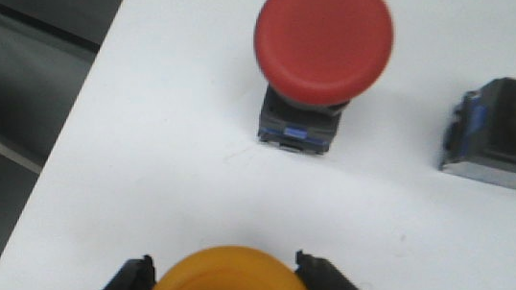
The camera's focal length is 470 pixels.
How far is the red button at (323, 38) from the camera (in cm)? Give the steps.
True size ≈ 3.8 cm
Endpoints: (255, 38), (392, 38)
Size in pixels = 392 - 255 = 137 px
Distance from the camera = focal length · true size / size in pixels = 470 · 3.8 / 137 = 13.0 cm
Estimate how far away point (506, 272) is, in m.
0.191
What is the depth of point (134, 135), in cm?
21.1
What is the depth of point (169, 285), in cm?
10.6
